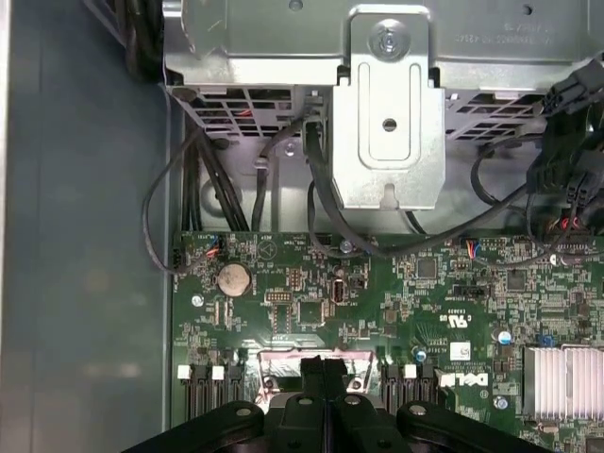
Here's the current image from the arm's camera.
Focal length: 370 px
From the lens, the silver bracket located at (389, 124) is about 16 centimetres away.
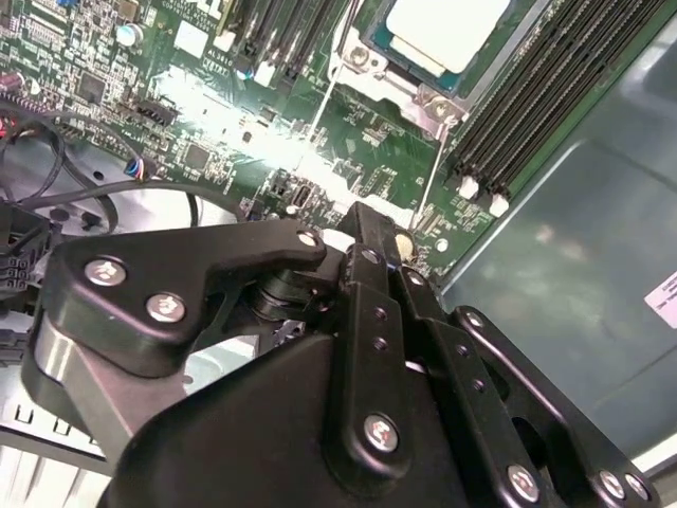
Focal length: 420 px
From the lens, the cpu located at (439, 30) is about 19 centimetres away.
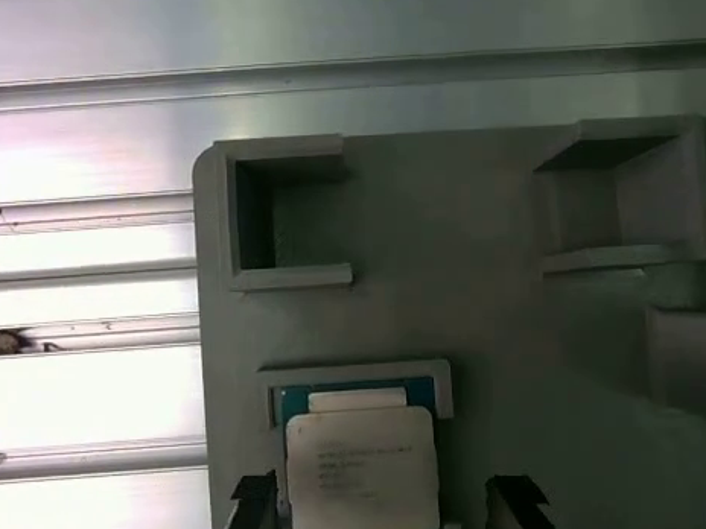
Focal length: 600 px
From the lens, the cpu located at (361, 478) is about 17 centimetres away.
